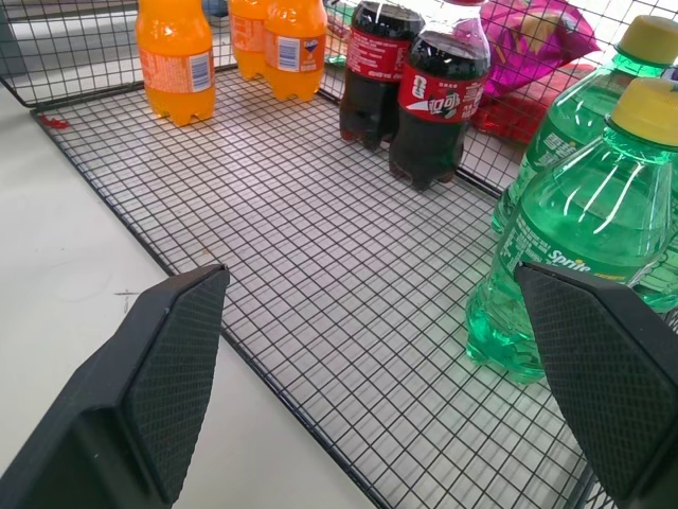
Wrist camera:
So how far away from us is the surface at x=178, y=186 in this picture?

32.9 cm

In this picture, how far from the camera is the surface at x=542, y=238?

18.2 cm

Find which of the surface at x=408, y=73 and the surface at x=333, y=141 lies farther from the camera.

the surface at x=333, y=141

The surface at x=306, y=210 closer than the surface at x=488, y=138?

yes

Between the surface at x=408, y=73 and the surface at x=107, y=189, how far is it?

23.8 cm

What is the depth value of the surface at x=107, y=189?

31.3 cm

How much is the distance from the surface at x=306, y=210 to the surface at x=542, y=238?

18.7 cm

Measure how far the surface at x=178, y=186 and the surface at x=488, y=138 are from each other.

31.1 cm

